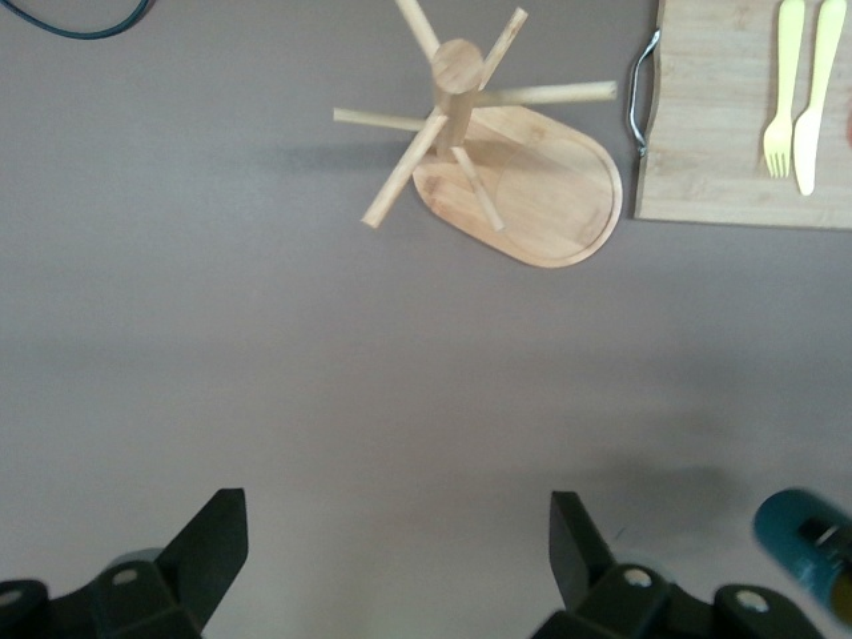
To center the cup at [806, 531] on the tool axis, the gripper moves 333 millimetres right and 139 millimetres down.
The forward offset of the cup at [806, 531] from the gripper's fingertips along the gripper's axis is 265 millimetres.
